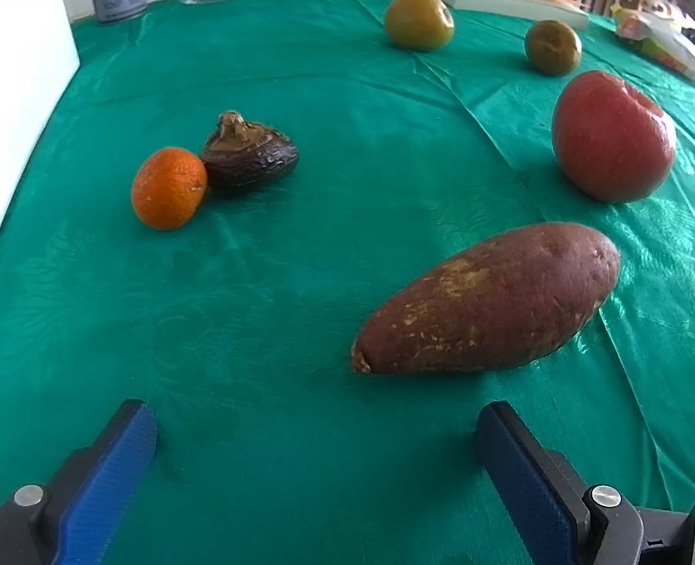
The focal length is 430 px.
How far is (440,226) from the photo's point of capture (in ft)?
0.549

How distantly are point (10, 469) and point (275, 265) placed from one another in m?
0.117

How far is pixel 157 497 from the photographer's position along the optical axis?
97 mm

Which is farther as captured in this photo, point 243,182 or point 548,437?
point 243,182

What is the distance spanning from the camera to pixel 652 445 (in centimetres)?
11.1

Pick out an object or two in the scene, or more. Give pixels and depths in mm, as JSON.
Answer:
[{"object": "wrinkled dark fruit", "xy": [250, 153], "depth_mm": 153}, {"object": "smooth red apple", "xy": [614, 135], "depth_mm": 156}]

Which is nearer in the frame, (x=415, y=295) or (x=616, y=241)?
(x=415, y=295)

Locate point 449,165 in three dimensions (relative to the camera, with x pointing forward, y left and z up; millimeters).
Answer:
(195, -49, 55)

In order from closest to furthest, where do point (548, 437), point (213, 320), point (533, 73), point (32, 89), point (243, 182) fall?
point (548, 437), point (213, 320), point (243, 182), point (32, 89), point (533, 73)

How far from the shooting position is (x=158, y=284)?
142 millimetres

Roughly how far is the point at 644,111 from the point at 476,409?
6.10 inches

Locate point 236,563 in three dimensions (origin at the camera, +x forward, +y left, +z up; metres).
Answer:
(0.088, 0.027, -0.071)

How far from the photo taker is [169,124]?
21.0 cm

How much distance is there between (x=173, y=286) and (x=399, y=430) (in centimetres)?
9.0

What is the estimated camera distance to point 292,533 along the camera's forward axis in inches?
3.75

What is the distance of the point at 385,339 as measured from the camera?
111 millimetres

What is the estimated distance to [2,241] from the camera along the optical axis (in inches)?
5.94

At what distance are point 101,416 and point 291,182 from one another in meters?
0.121
